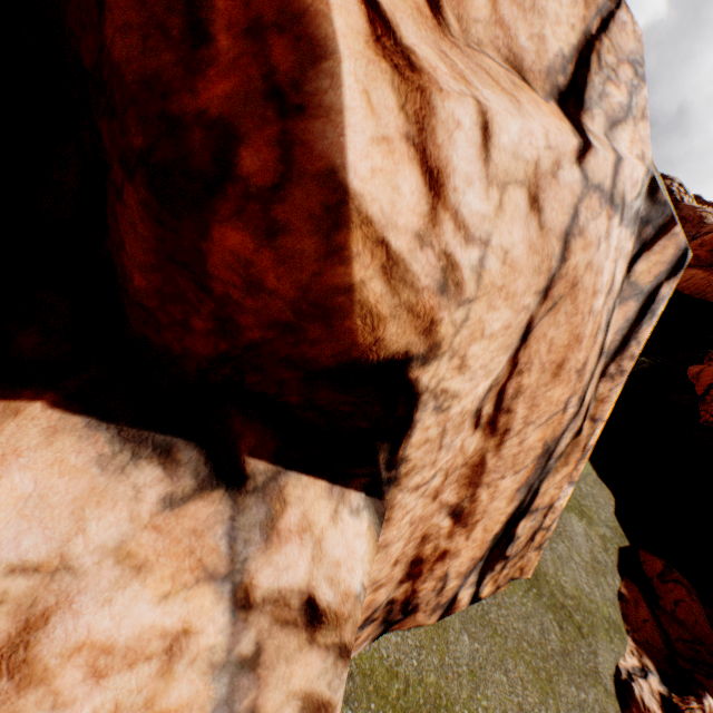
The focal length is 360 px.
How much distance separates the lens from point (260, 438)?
2451 mm

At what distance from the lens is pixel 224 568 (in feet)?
6.73

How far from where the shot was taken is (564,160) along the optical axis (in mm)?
2973

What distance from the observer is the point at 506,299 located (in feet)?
9.25

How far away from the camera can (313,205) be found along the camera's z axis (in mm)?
1724

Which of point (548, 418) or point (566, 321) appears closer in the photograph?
point (566, 321)

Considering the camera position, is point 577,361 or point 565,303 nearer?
point 565,303

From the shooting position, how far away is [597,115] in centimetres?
375

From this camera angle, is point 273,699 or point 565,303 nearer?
point 273,699

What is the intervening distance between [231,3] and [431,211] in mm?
1337

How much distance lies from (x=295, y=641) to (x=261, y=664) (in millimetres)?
217

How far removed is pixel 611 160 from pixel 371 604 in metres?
5.64

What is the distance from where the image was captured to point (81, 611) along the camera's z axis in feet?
5.56

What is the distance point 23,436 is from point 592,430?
24.7 feet

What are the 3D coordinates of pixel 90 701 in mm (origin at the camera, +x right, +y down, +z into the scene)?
(-1214, 1575, 1629)

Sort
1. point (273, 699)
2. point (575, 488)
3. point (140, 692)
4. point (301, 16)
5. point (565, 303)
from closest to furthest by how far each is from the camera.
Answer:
point (301, 16), point (140, 692), point (273, 699), point (565, 303), point (575, 488)

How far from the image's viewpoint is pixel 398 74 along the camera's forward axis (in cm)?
178

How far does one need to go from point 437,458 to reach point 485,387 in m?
0.82

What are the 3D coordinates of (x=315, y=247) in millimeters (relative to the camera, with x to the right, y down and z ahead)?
(-202, -539, 1769)

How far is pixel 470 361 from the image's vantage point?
289 centimetres

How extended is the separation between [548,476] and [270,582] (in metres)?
5.55

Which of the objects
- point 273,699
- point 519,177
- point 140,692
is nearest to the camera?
point 140,692

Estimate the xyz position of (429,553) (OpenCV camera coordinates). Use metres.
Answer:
(1.01, 2.71, 4.92)
